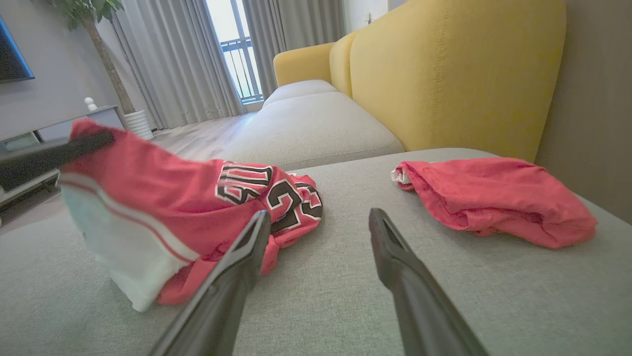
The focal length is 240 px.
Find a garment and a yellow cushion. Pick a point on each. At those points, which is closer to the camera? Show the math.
Garment: at (163, 208), depth ≈ 20.8 cm
Yellow cushion: at (341, 50), depth ≈ 165.7 cm
Compare the depths: 20.8 < 165.7
Closer: garment
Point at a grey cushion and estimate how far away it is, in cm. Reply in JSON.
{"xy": [540, 298], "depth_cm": 18.2}
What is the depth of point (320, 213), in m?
0.28
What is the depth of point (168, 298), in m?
0.21
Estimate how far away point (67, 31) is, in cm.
239.6
